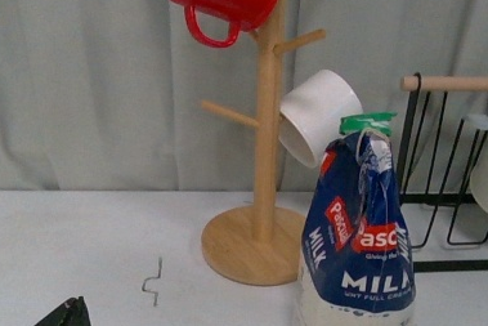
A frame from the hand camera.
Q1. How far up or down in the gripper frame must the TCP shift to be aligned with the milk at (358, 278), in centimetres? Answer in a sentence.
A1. The up/down offset of the milk at (358, 278) from the tool axis, in gripper coordinates, is 12.0 centimetres down.

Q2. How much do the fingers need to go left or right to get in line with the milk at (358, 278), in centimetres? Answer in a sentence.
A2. The lateral shift required before the jaws line up with the milk at (358, 278) is 5.7 centimetres to the right.

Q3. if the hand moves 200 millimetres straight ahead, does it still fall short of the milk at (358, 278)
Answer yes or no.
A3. no

